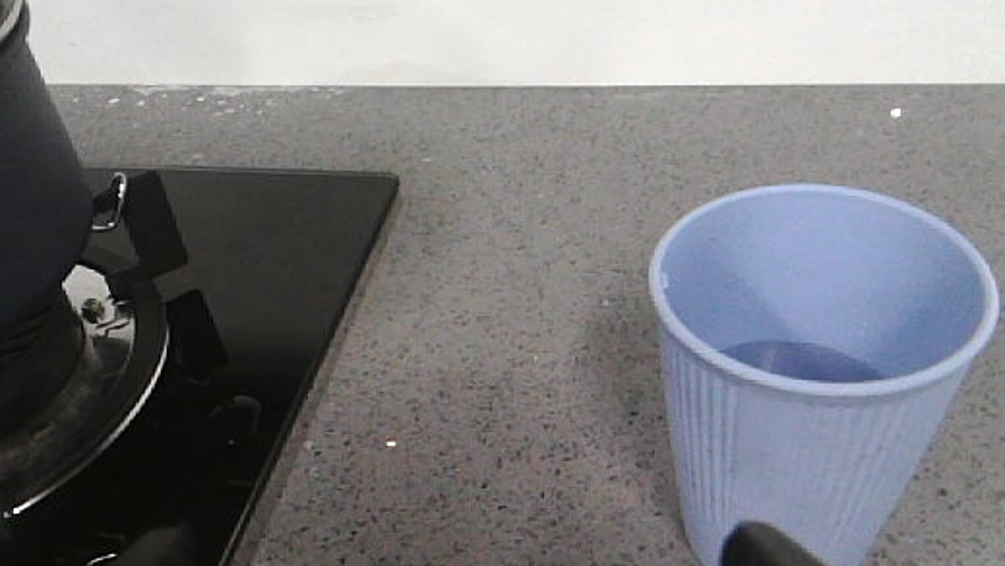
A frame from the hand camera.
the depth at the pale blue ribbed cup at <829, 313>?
~28.1cm

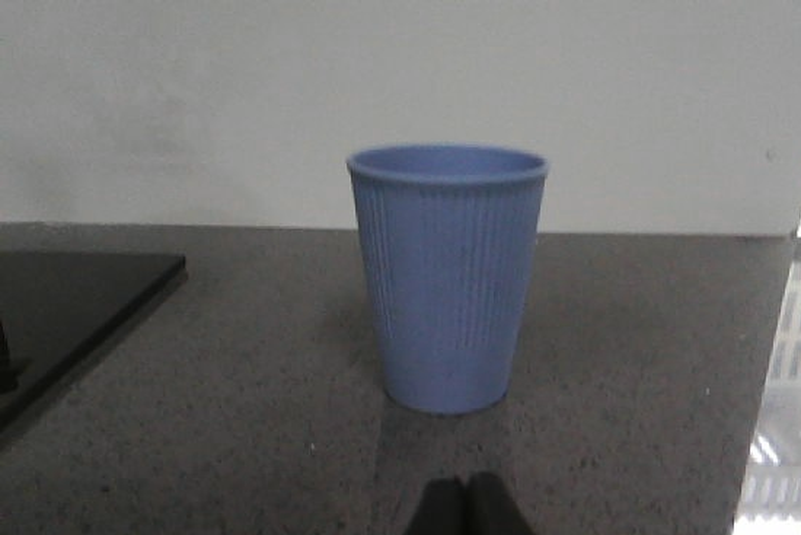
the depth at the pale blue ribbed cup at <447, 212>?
~24.7cm

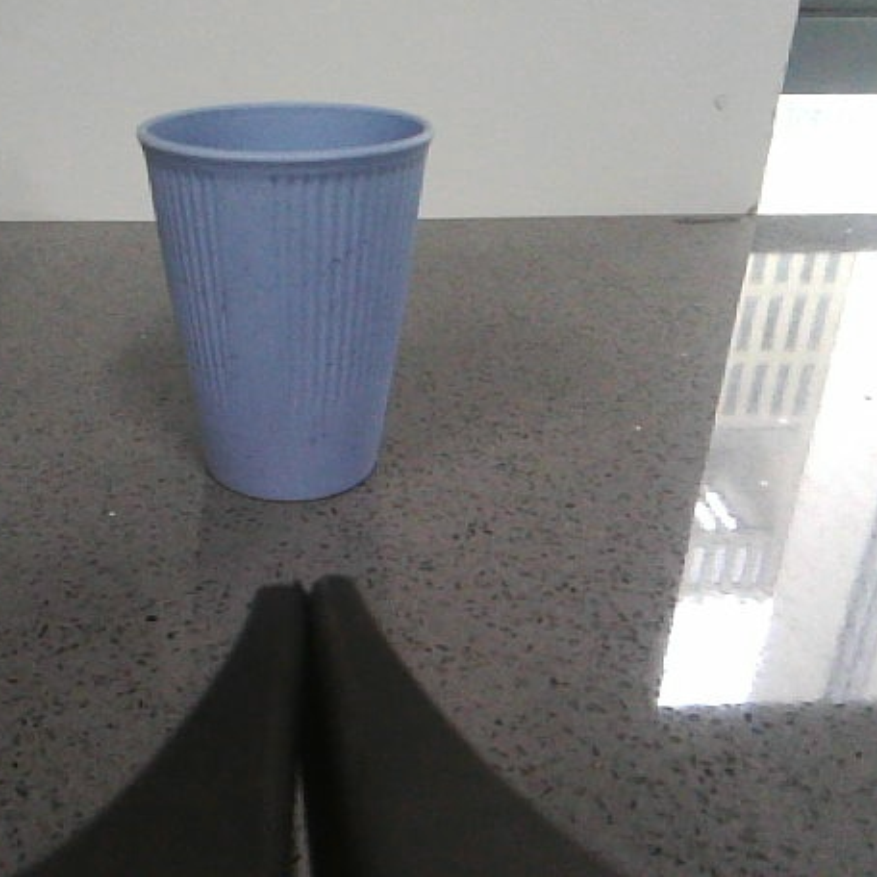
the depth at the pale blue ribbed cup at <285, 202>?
~23.0cm

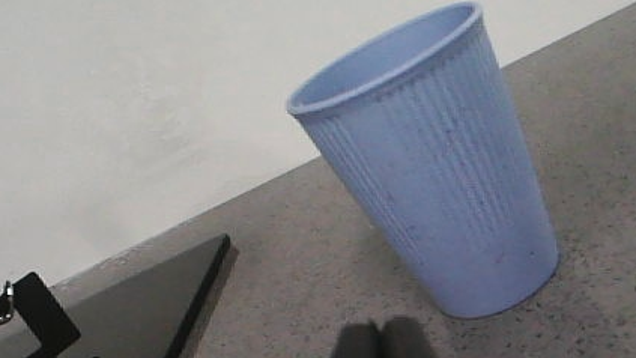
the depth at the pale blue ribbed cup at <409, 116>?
~24.3cm

